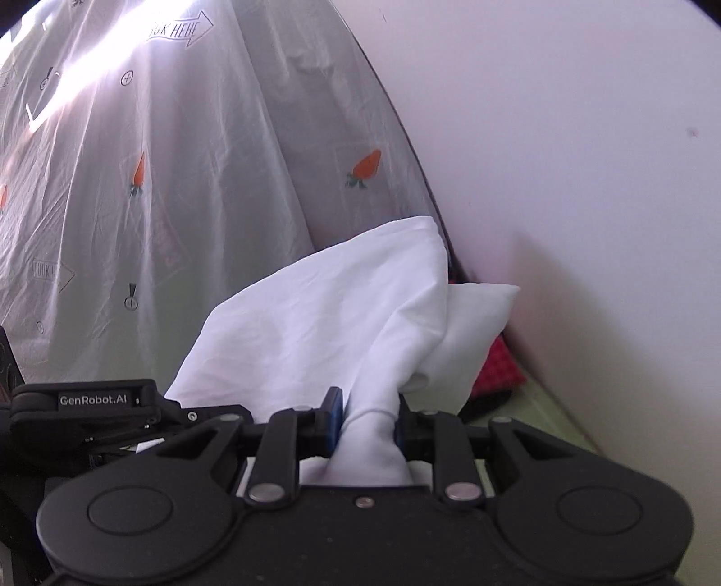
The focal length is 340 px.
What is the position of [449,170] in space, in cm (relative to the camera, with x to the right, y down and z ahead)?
(9.5, -16.2, 34.9)

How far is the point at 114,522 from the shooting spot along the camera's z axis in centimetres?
3.7

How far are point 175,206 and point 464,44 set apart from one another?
0.442 metres

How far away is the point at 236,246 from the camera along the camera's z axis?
1.556 ft

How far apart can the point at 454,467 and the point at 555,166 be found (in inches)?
7.89

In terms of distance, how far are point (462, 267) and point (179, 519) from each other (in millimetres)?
473

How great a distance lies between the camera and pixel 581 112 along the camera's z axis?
13.1 cm

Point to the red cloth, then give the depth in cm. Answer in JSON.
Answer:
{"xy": [498, 370], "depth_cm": 35.3}

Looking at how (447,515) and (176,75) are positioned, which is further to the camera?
(176,75)

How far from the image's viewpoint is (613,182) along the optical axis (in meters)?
0.135

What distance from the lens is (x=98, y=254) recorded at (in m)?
0.440

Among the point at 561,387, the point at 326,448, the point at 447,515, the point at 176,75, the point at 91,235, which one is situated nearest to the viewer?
the point at 447,515

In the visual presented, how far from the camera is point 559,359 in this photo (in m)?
0.291

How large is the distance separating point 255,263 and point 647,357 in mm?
496

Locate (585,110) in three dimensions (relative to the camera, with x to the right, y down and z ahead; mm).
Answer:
(118, -109, 127)

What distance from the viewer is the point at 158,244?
0.452 m

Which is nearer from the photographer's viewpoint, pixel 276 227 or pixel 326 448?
pixel 326 448

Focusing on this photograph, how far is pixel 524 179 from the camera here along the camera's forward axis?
8.67 inches
